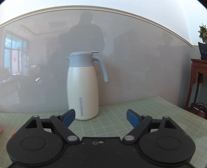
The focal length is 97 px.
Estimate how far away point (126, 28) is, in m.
0.46
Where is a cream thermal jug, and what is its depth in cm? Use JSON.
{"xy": [83, 88], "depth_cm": 33.7}
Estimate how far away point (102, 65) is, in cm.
36.1
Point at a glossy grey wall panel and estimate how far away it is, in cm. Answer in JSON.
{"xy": [129, 58], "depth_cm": 50.2}
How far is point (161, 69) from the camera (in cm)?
58.8
